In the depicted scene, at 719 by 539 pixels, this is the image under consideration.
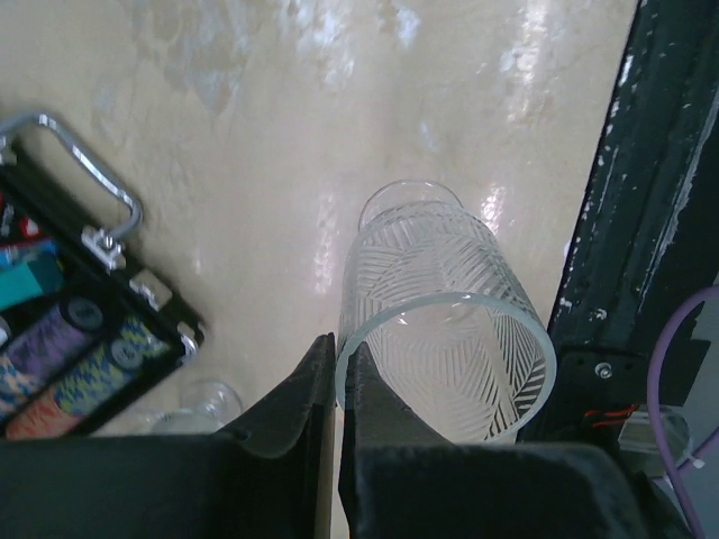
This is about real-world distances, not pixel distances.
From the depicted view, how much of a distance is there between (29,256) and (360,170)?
0.833ft

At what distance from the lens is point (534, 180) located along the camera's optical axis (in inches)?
12.32

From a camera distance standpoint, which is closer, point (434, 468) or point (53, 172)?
point (434, 468)

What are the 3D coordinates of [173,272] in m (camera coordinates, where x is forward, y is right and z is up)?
(0.349, -0.155, 0.001)

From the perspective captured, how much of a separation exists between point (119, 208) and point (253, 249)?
10.4cm

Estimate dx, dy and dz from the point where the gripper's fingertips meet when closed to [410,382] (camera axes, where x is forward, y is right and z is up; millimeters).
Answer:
(15, 24, -16)

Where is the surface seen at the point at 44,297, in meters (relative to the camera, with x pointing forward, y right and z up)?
(0.332, -0.247, -0.018)

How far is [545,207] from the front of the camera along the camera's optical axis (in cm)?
32.1

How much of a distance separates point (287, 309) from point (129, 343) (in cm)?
12.2

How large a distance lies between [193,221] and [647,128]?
12.97 inches

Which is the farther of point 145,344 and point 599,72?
point 145,344

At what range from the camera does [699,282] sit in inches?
13.08

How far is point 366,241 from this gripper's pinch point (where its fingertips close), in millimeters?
40

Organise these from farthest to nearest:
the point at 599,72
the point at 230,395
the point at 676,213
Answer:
the point at 230,395 → the point at 676,213 → the point at 599,72

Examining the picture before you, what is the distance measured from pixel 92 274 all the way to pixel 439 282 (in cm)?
28.4

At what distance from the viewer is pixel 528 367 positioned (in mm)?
140

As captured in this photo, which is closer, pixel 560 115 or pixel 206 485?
pixel 206 485

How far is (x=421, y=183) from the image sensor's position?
31.6 cm

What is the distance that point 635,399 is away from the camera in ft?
1.224

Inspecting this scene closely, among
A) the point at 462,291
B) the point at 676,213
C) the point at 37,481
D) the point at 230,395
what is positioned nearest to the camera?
the point at 37,481

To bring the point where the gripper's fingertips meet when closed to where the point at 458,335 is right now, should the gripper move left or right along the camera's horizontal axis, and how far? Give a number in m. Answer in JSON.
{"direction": "right", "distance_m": 0.044}

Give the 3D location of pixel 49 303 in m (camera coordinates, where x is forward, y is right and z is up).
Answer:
(0.329, -0.241, -0.023)

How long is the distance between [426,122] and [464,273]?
0.205 meters

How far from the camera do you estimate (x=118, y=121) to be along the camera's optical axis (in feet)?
1.000

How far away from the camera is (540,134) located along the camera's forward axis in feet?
0.986

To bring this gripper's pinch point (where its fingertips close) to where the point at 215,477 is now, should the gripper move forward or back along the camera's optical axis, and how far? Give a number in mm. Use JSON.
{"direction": "back", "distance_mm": 116}

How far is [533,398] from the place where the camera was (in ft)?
0.449
